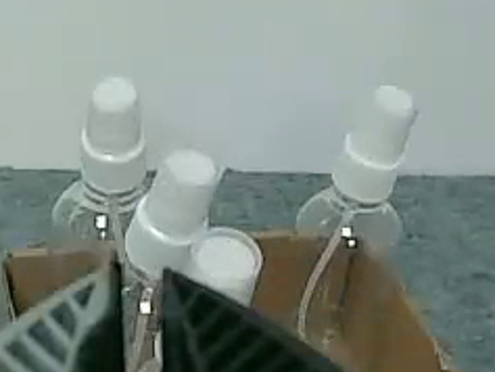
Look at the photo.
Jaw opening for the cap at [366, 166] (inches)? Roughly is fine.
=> 1 in
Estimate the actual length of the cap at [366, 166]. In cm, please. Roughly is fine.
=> 5 cm
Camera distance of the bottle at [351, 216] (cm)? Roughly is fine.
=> 42 cm
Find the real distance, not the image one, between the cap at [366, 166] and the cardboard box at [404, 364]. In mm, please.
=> 87 mm
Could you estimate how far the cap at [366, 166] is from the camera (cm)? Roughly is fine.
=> 40 cm
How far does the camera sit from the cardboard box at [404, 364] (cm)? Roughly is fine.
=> 40 cm
